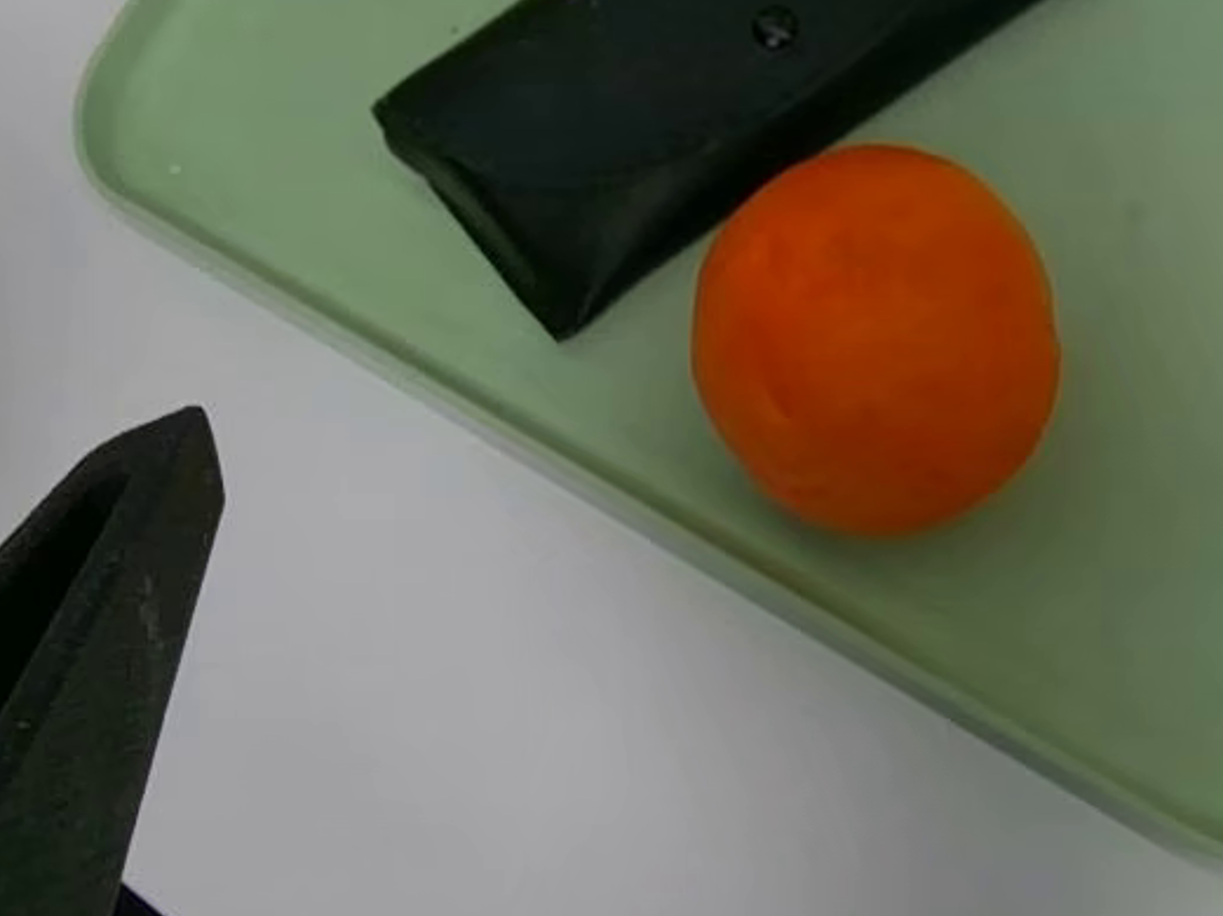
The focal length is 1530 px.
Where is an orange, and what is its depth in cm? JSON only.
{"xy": [874, 315], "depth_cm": 27.7}
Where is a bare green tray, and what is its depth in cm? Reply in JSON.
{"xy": [1125, 621], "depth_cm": 32.3}
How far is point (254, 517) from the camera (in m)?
0.392
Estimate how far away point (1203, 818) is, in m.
0.310
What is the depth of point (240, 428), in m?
0.400
